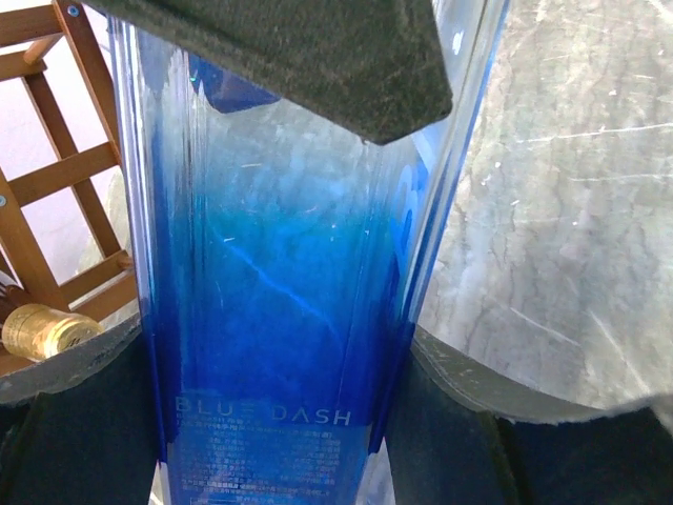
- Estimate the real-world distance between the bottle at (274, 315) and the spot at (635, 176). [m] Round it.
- roughly 0.18 metres
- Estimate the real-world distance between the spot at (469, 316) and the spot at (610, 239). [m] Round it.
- roughly 0.07 metres
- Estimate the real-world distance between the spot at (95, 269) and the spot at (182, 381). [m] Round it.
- roughly 0.40 metres
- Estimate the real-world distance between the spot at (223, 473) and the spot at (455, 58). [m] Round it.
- roughly 0.10 metres
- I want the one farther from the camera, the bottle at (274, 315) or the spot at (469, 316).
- the spot at (469, 316)
